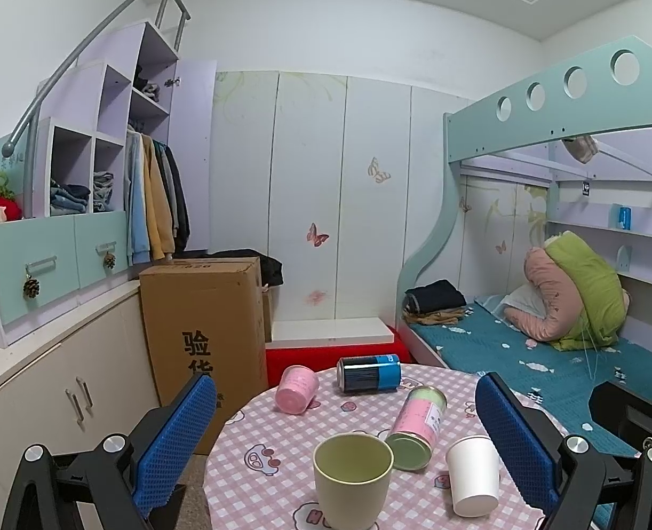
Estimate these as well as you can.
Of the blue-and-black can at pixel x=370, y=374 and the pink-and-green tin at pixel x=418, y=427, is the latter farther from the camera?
no
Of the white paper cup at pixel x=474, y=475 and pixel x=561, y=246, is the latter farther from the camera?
yes
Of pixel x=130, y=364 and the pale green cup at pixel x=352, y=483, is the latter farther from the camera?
no
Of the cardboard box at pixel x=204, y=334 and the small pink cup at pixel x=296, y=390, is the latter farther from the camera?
no
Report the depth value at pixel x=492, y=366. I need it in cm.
around 118.7 cm
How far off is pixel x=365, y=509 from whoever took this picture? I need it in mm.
around 252 mm
